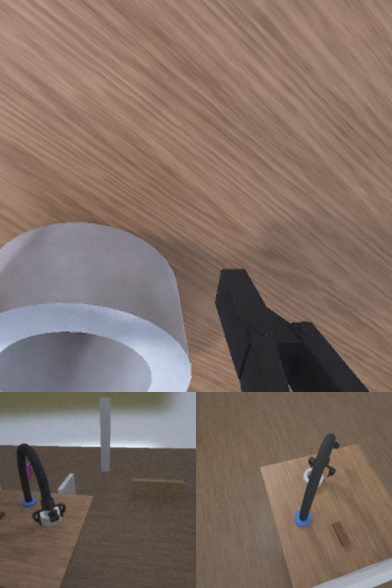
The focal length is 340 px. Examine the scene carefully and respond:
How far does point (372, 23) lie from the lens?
5.47 inches

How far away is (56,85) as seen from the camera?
12.6 cm

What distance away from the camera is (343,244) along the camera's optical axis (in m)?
0.209

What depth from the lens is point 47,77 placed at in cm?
12.3

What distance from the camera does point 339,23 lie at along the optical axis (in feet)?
0.447

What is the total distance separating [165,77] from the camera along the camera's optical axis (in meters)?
0.133

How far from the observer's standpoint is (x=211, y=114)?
0.147 meters

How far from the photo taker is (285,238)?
0.199m

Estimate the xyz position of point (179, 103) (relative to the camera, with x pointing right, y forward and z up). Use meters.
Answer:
(-0.008, 0.141, 0.039)

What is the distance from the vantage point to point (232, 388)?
0.287m
